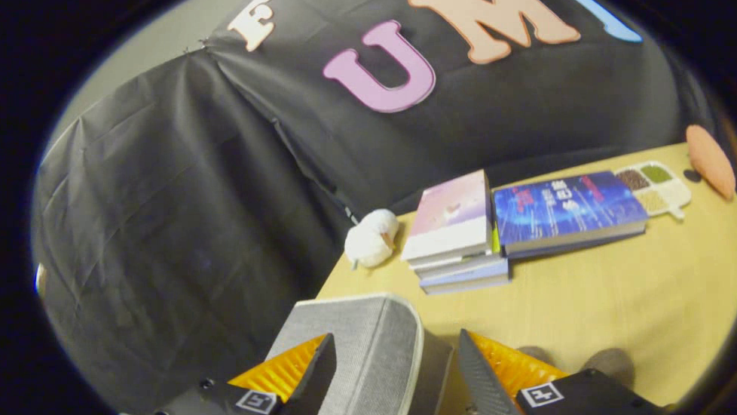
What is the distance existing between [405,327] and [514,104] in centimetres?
64.8

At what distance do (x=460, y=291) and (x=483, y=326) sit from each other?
0.095m

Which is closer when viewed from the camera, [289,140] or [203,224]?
[203,224]

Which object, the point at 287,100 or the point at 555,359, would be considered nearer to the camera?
the point at 555,359

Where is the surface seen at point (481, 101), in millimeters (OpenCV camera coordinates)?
(291, -346, 569)

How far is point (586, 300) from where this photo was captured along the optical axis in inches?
8.61

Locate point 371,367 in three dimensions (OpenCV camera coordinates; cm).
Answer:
(-0.3, 17.5, 19.1)

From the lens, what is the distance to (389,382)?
183 millimetres

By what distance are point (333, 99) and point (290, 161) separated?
1.108 feet

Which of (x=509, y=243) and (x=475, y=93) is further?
(x=475, y=93)

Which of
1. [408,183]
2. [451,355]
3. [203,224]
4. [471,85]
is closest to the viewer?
[451,355]

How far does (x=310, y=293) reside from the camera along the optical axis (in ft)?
2.755

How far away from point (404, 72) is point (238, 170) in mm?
683

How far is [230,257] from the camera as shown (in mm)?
707

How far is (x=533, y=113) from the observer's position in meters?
0.505

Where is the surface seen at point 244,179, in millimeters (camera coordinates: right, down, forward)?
(-466, -136, 848)

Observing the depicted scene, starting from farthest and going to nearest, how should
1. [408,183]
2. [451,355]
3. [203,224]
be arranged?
1. [408,183]
2. [203,224]
3. [451,355]

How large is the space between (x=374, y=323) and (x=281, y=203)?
0.767 meters

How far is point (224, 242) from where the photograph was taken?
715mm

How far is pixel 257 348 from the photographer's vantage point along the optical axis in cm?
62.1

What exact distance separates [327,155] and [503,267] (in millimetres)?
790

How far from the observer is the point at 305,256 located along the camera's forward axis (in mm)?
888

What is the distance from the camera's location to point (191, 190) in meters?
0.687
